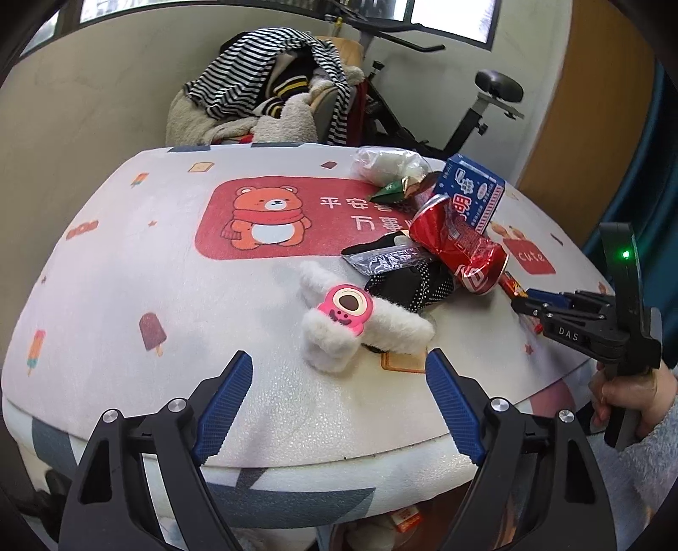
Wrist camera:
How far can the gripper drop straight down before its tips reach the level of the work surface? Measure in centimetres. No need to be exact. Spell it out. five centimetres
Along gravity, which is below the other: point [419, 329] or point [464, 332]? point [464, 332]
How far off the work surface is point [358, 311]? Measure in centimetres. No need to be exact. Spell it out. four centimetres
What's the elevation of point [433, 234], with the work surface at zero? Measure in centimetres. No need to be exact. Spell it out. five centimetres
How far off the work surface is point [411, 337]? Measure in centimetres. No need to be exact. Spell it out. three centimetres
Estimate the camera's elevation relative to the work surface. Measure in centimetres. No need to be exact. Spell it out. seventeen centimetres
